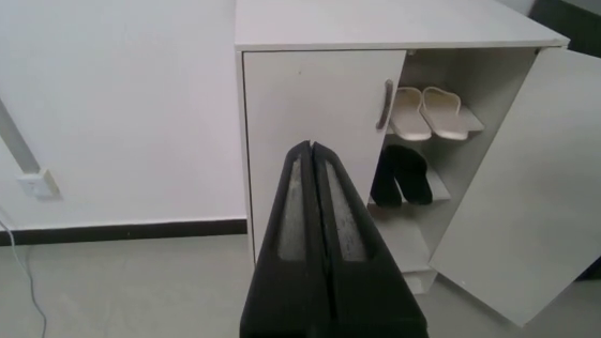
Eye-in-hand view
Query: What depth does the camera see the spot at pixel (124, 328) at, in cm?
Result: The camera is 102.3 cm from the spot at pixel (124, 328).
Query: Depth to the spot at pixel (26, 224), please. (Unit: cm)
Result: 114.4 cm, roughly.
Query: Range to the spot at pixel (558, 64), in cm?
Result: Its depth is about 62.3 cm.
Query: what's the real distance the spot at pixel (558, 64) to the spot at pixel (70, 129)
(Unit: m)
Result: Approximately 1.121 m.
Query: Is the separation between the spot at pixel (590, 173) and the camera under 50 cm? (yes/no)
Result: No
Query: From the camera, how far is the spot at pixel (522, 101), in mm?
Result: Around 688 mm.
